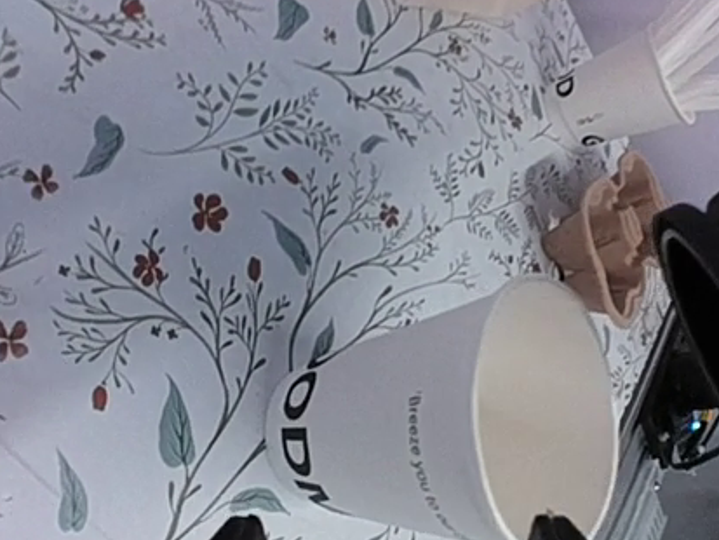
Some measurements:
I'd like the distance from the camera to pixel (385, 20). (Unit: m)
0.340 m, roughly.
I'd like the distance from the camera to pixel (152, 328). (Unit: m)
0.202 m, roughly.
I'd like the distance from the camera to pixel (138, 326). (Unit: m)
0.198 m, roughly.
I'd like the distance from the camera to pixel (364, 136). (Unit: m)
0.303 m, roughly.
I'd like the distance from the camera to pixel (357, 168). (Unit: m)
0.294 m, roughly.
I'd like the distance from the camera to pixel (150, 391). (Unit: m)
0.196 m, roughly.
